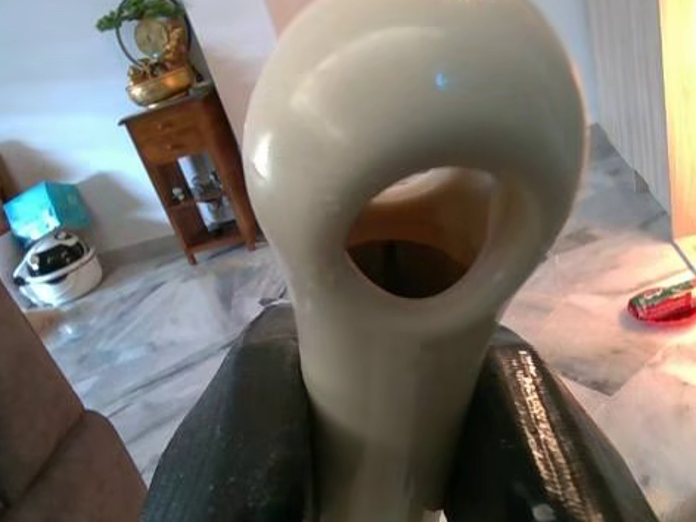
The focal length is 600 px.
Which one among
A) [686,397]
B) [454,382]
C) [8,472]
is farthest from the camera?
[686,397]

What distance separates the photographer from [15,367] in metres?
0.793

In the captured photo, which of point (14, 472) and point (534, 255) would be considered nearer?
point (534, 255)

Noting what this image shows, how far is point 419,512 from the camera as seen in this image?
81 mm

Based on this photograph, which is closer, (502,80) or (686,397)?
(502,80)

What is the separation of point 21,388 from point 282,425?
2.828ft

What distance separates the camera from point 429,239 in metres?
0.065

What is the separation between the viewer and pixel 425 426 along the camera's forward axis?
67 millimetres

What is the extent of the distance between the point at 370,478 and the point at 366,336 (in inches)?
0.94

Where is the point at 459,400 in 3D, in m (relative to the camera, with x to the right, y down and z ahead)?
(0.012, 0.016, 0.067)

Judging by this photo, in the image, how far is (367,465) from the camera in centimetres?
7.2

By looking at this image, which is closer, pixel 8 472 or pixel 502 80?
pixel 502 80

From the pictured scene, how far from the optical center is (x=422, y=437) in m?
0.069

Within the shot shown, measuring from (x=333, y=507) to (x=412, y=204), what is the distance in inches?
1.69

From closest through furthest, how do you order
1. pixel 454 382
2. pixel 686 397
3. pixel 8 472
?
1. pixel 454 382
2. pixel 8 472
3. pixel 686 397

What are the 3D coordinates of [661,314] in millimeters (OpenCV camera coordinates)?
(712, 123, 1378)

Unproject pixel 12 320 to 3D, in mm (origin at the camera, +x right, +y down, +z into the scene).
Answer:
(-459, 82, 808)

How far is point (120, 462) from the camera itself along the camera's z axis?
91.3cm

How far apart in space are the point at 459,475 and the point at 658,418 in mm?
1252

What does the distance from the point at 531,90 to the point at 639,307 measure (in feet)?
4.920

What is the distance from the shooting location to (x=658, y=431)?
3.678 feet

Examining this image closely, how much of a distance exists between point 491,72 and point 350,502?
2.18 inches

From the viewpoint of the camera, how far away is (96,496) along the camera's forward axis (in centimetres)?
85.0
